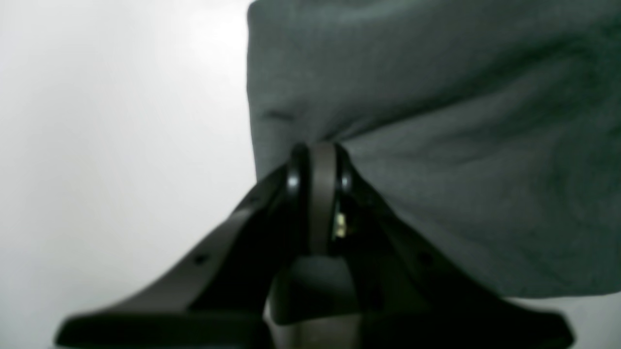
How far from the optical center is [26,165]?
104mm

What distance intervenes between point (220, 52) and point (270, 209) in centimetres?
5.9

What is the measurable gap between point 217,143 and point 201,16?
44 millimetres

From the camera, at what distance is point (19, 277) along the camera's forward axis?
118 millimetres

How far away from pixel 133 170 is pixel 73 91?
35 millimetres

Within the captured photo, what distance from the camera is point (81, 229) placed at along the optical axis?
0.111 metres

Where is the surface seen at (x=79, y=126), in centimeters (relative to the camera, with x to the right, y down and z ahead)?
(-9.0, -1.9, 10.0)

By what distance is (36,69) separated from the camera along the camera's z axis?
0.093 m

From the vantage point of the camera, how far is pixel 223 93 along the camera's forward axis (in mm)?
98

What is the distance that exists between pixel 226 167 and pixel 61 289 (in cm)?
10.0

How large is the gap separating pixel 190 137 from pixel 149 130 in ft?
0.050

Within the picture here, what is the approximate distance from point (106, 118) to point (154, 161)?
0.075 feet

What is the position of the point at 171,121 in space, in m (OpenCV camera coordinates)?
(-0.055, -0.021, 0.099)

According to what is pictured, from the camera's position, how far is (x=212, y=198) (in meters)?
0.106

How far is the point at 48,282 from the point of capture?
0.118 metres

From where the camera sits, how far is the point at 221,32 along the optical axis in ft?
0.301

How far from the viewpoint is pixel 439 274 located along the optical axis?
0.197ft

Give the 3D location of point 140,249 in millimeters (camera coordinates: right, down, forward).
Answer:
(-75, 31, 113)
